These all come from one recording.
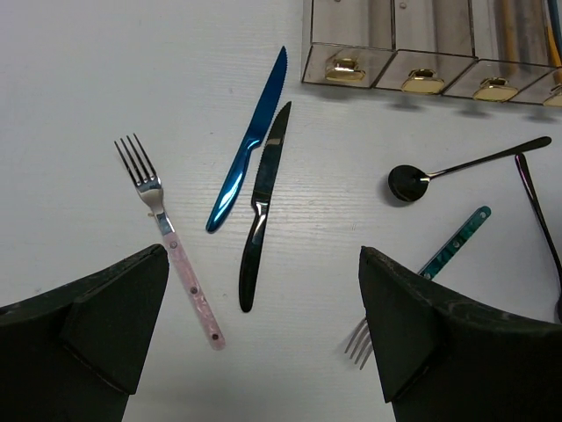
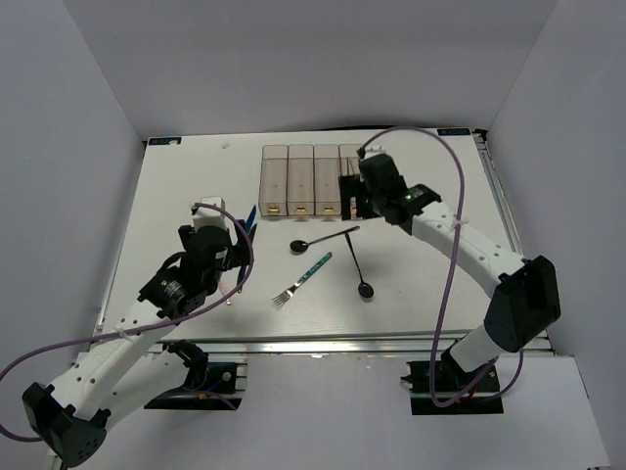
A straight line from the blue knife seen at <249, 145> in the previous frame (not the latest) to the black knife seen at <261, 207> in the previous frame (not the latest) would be 6 cm long.
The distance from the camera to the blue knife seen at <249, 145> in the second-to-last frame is 35 cm.
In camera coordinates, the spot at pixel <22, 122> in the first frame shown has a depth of 34 cm.
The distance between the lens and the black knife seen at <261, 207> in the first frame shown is 34 cm.
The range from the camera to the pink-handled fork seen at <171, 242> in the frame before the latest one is 32 cm.
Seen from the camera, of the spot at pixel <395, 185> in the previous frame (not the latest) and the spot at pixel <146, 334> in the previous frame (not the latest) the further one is the spot at pixel <395, 185> in the previous frame (not the latest).
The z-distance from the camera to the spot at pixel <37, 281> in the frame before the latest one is 31 cm.
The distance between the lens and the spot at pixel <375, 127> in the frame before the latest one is 37 cm.
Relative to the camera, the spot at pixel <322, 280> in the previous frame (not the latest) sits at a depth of 34 cm.
